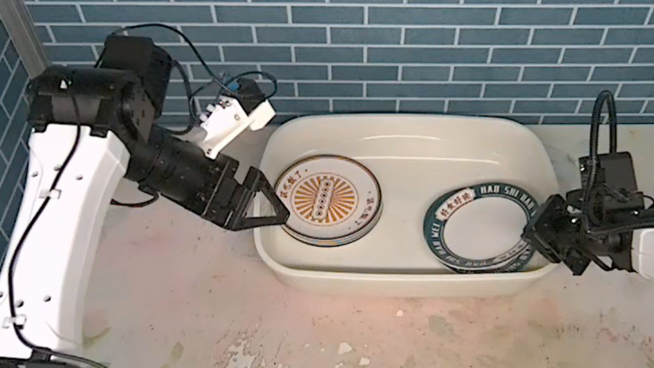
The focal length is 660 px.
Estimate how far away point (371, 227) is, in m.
1.056
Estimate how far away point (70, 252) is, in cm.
48.1
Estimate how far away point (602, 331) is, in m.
0.977
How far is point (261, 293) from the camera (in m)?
1.017
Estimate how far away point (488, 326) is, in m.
0.983
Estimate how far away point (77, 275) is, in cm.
49.1
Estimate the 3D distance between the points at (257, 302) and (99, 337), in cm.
23.2
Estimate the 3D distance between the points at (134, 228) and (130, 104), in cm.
60.7
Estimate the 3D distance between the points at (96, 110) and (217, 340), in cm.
52.6
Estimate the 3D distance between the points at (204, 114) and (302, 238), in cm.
41.5
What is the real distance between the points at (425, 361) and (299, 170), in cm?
38.7
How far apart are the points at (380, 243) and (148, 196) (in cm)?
49.2
